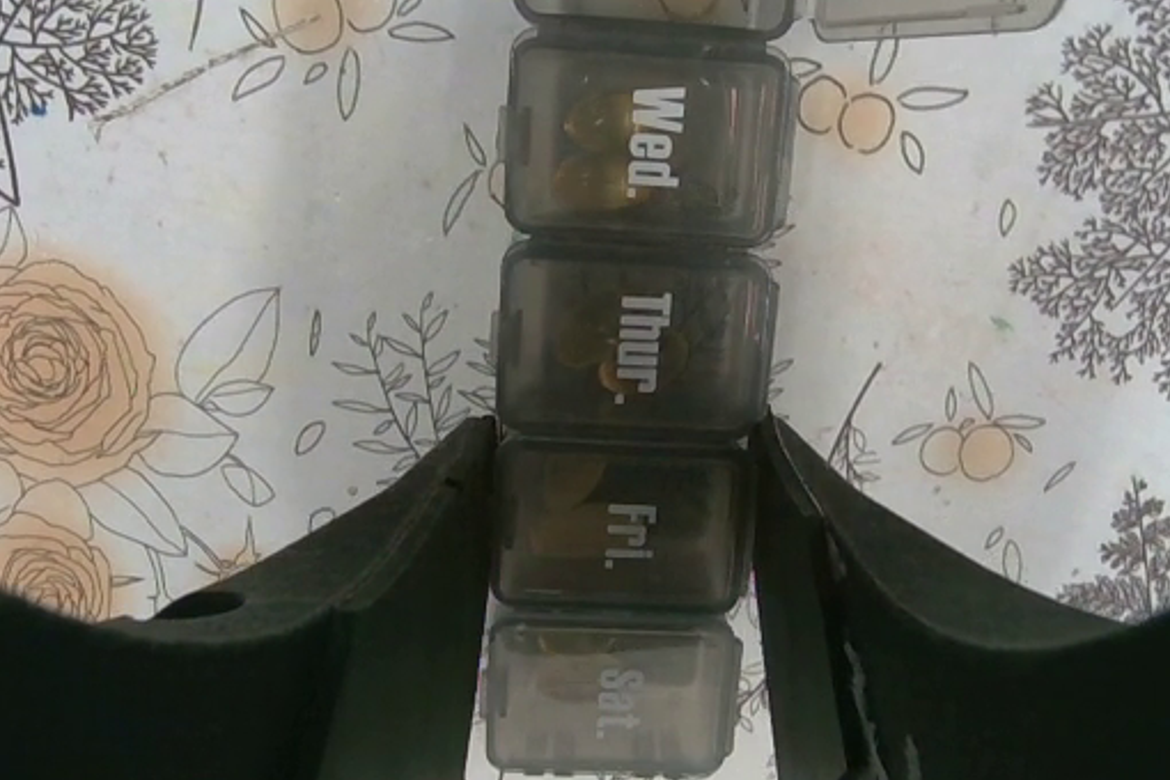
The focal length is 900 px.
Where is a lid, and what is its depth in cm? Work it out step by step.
Position in the image: (611, 526)
Opposite edges: (502, 522), (747, 529)
Span in pixels = √((747 - 502)² + (529 - 522)²) = 245 px
Physical span ≈ 3.7 cm
Depth = focal length × physical span / span in pixels = 900 × 3.7 / 245 = 13.6 cm
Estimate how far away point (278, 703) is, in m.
0.06
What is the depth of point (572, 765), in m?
0.14
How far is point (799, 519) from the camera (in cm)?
10.2
